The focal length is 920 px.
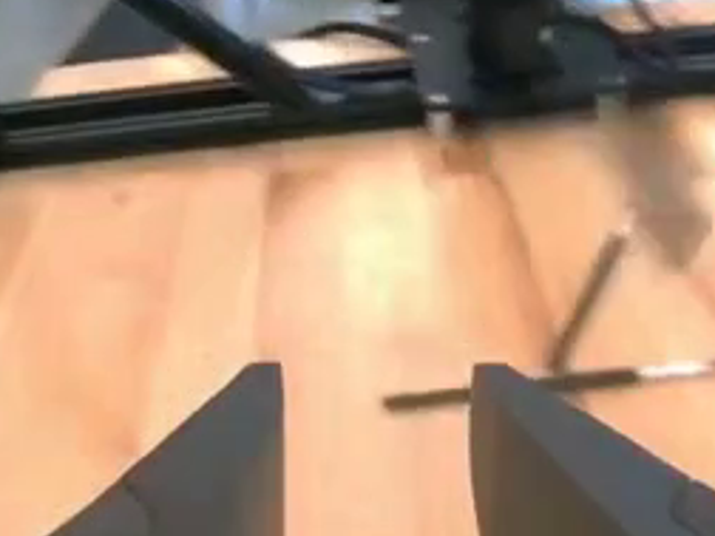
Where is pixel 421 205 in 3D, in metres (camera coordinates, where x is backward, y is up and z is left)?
(-0.521, 0.035, -0.035)

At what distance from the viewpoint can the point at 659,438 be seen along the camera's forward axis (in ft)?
1.196

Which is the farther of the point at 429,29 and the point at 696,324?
the point at 429,29

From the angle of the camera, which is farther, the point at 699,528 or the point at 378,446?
the point at 378,446

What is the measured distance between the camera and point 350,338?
1.406 feet

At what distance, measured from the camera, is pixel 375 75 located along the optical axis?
63.5 centimetres

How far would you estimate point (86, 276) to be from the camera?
49.1 centimetres

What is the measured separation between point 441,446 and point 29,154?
376 millimetres

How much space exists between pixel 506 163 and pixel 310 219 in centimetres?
12.4

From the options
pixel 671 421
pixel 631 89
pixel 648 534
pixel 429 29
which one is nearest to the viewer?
pixel 648 534

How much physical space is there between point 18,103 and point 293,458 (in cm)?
39.8

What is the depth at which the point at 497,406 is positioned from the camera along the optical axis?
3.72 inches

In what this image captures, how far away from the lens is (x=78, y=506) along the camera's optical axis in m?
0.357

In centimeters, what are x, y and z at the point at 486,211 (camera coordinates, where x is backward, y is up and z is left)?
(-50.9, 3.1, -7.0)

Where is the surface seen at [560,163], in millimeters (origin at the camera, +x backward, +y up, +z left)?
(-546, 62, -118)

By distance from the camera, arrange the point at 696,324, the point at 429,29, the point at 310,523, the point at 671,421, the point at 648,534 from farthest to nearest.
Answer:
the point at 429,29
the point at 696,324
the point at 671,421
the point at 310,523
the point at 648,534

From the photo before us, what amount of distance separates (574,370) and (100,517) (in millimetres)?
352

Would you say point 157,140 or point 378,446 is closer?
point 378,446

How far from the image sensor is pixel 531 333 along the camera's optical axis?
422 mm

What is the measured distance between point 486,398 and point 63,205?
50.1cm

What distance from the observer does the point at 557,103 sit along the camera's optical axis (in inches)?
23.07

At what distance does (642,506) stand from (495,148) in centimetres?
50.6

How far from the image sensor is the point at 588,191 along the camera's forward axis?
517mm
